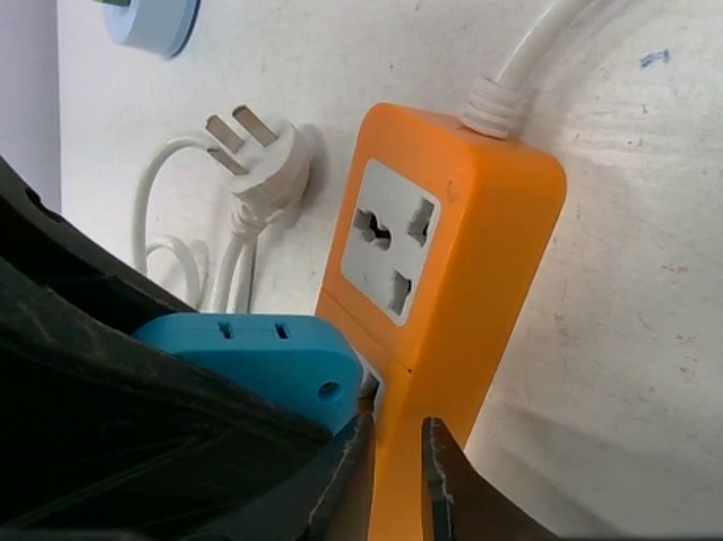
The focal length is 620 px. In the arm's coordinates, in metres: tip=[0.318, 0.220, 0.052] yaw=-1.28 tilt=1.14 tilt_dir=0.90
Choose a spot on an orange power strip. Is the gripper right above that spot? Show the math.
Orange power strip: pixel (453, 213)
Spot straight below the gripper: (505, 420)
Offset right in the image ~ 0.014 m, after correcting for the viewing angle (in raw pixels, the point is left of the landing spot)
Offset up in the image ~ 0.051 m
Image right, in the arm's axes = (cos(yaw), sin(yaw)) = (cos(-1.28), sin(-1.28)) = (0.287, -0.958)
Image up, in the arm's axes = (-sin(yaw), cos(yaw)) = (0.958, 0.287)
Move = offset right * image right + offset up * image up = 0.014 * (0.287, -0.958) + 0.051 * (0.958, 0.287) = (0.053, 0.001) m
Goal = tip + move = (0.318, 0.220) + (0.053, 0.001) = (0.371, 0.221) m
Length of the move = sqrt(0.053**2 + 0.001**2) = 0.053 m
Lined up (within 0.02 m)? 0.053 >= 0.02, so no
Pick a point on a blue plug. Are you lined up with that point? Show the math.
Blue plug: pixel (248, 347)
Spot straight below the gripper: (505, 420)
Offset right in the image ~ -0.007 m
Offset up in the image ~ 0.021 m
Image right, in the arm's axes = (cos(yaw), sin(yaw)) = (cos(-1.28), sin(-1.28)) = (0.287, -0.958)
Image up, in the arm's axes = (-sin(yaw), cos(yaw)) = (0.958, 0.287)
Move = offset right * image right + offset up * image up = -0.007 * (0.287, -0.958) + 0.021 * (0.958, 0.287) = (0.018, 0.013) m
Goal = tip + move = (0.318, 0.220) + (0.018, 0.013) = (0.336, 0.233) m
Length of the move = sqrt(0.018**2 + 0.013**2) = 0.022 m
Lined up (within 0.02 m)? 0.022 >= 0.02, so no
